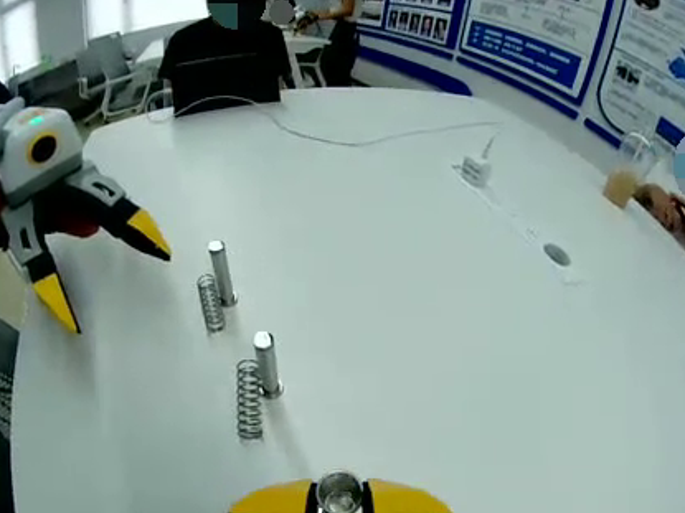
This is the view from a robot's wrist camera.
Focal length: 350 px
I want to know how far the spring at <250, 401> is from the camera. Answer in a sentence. The spring at <250, 401> sits about 208 mm away.
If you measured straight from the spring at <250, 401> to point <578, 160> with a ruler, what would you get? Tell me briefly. approx 963 mm
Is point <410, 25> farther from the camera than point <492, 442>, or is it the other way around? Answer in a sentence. Point <410, 25> is more distant.
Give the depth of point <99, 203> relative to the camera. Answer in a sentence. It's 227 mm away.
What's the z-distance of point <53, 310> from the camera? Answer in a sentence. Point <53, 310> sits about 171 mm away.
